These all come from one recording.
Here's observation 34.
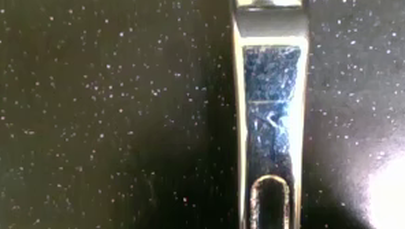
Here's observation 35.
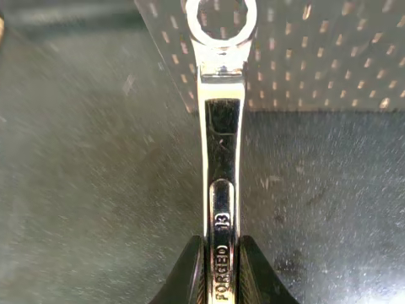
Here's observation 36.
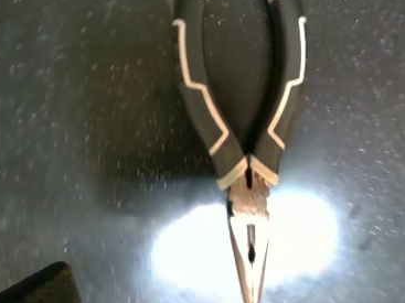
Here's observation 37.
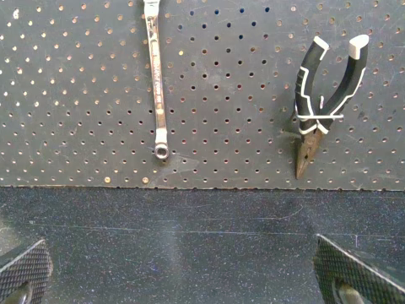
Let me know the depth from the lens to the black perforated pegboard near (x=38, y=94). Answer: It's about 32 cm away.
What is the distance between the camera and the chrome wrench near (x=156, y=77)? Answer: I'd estimate 30 cm.
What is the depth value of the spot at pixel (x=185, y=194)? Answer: It's roughly 36 cm from the lens.
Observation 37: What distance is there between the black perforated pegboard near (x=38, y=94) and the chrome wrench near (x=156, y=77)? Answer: About 15 cm apart.
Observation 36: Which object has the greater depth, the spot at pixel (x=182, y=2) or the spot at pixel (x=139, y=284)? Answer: That's the spot at pixel (x=139, y=284).
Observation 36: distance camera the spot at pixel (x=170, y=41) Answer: 16 cm.
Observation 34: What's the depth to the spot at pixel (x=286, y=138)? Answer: Looks like 9 cm.
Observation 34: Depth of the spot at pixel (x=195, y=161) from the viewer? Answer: Depth: 10 cm.
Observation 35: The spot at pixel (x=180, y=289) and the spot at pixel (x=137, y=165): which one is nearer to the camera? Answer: The spot at pixel (x=180, y=289) is in front.
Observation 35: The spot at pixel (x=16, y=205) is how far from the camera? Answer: I'd estimate 36 cm.
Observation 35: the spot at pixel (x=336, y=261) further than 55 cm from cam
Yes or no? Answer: no
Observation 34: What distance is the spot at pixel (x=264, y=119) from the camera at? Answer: Estimated at 9 cm.
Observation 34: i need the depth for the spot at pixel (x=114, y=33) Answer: 10 cm or so.
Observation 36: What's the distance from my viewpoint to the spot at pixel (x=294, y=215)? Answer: Looks like 18 cm.
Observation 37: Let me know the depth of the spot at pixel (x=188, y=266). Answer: 26 cm from the camera.
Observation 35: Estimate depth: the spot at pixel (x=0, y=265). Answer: The depth is 34 cm.
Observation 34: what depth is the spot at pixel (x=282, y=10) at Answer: Roughly 9 cm from the viewpoint.
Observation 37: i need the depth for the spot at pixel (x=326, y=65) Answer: It's about 31 cm away.
